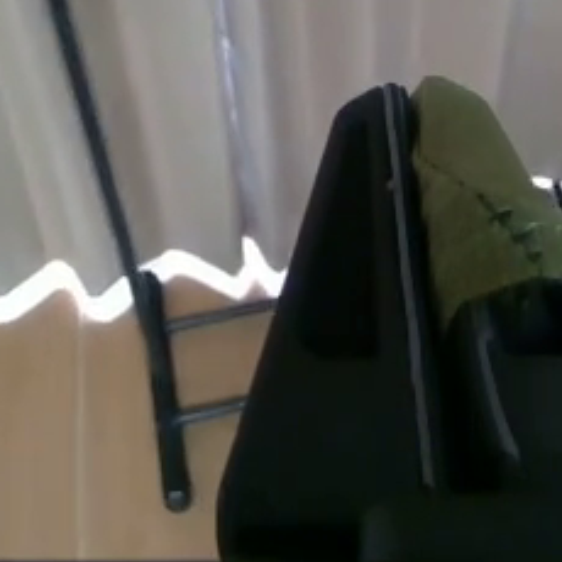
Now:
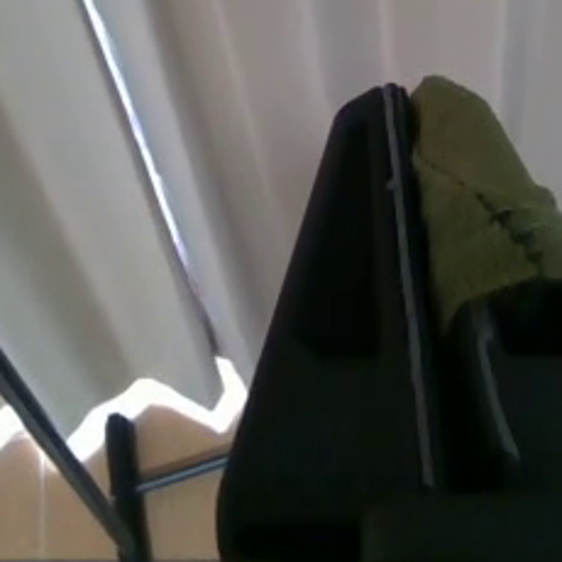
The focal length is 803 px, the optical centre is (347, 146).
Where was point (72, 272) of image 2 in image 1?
[135, 127]
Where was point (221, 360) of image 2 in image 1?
[247, 239]
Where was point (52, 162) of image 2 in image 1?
[140, 17]
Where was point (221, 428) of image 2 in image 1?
[239, 293]
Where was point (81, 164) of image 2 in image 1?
[164, 20]
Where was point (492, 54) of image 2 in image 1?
out of view
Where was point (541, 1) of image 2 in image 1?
out of view
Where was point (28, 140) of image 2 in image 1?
out of view
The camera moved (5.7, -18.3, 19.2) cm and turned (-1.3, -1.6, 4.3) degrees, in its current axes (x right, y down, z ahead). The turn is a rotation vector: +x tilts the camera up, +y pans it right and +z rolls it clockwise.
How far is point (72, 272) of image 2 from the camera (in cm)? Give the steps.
Match in image 1: (135, 127)
Lens distortion: small
Without the rotation = (135, 127) rotated by (1.3, 1.6, -4.3) degrees = (157, 124)
Shift in y = 124 − 272 = -148 px
Pixels from centre = 124 − 146 = -22 px
Depth = (focal length × move down − pixels from centre × move ahead) / shift = (803 × (-18.3) − (-22) × 19.2) / (-148) = (-14694.9 − (-422.4)) / (-148) = -14272.5 / (-148) = 96.4 cm
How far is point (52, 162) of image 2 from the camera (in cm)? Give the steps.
Match in image 1: (140, 17)
Lens distortion: small
Without the rotation = (140, 17) rotated by (1.3, 1.6, -4.3) degrees = (153, 14)
Shift in y = 14 − 162 = -148 px
Pixels from centre = 14 − 146 = -132 px
Depth = (focal length × move down − pixels from centre × move ahead) / shift = (803 × (-18.3) − (-132) × 19.2) / (-148) = (-14694.9 − (-2534.4)) / (-148) = -12160.5 / (-148) = 82.2 cm
